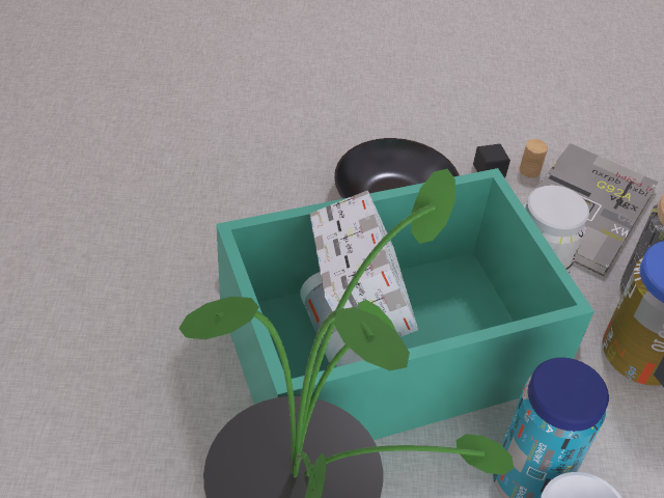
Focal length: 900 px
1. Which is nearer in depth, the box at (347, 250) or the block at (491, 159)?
The box
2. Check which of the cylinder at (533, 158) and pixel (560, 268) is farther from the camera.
The cylinder at (533, 158)
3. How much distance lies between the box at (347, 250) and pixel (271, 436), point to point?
About 18.7 centimeters
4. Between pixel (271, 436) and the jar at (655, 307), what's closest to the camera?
Pixel (271, 436)
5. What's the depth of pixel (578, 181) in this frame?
About 108.8 centimeters
